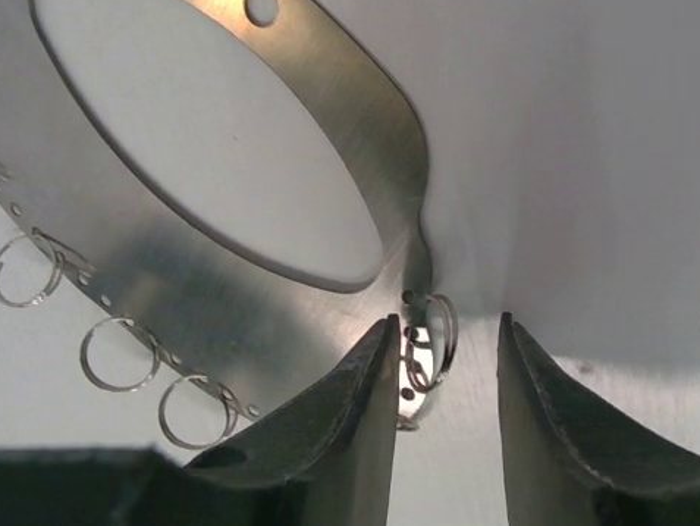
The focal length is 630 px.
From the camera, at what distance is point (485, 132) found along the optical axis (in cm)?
13.6

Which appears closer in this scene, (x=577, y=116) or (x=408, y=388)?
(x=577, y=116)

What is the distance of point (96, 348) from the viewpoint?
22.5cm

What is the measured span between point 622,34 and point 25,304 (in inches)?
8.16

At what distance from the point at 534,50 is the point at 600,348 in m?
0.069

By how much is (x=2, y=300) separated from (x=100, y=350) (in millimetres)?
42

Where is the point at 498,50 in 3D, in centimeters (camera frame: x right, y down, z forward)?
(3.1, -4.4, 12.8)

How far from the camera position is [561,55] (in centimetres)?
12.3

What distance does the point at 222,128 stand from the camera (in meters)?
0.169

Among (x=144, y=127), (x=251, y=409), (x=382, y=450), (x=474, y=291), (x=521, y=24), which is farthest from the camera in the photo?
(x=251, y=409)

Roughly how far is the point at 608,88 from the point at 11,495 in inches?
4.69

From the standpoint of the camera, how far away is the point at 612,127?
0.402 feet

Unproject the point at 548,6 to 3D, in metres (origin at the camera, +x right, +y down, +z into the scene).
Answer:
(0.039, -0.051, 0.121)

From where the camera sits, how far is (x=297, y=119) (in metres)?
0.157

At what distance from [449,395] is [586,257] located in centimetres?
5.4

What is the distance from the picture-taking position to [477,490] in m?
0.173

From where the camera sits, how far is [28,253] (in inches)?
8.75

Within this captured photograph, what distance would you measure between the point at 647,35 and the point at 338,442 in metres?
0.094

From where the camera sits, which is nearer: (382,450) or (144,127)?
(382,450)

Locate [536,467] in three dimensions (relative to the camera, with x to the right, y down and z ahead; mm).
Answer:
(25, 27, 81)

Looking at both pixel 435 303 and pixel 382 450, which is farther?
pixel 435 303

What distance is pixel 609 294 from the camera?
0.135 metres

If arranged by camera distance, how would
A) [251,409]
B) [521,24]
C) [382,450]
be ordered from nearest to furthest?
[382,450] < [521,24] < [251,409]
